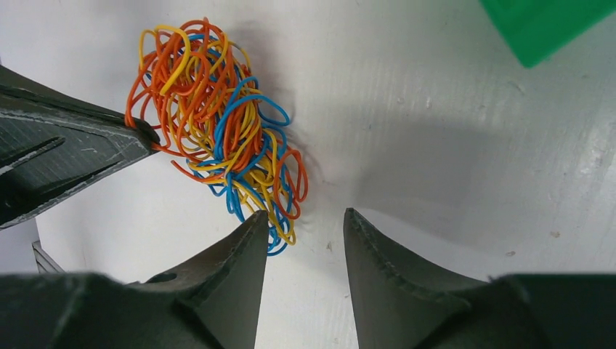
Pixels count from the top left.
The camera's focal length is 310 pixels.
For pixel (315, 83) versus pixel (186, 18), closer to the camera is pixel (315, 83).
The depth at pixel (353, 326) is 18 cm.
In terms of distance to the camera, between pixel (26, 45) and pixel (392, 259) the larger belongs to pixel (26, 45).
The actual distance between pixel (186, 18) and pixel (353, 326) is close to 22 cm.
Relative to the camera, pixel (256, 86) sits at a depth of 18 cm.
Pixel (516, 36) appears at a camera distance of 8 cm.
A string stretched from pixel (516, 36) to pixel (26, 45) would measure 53 cm.
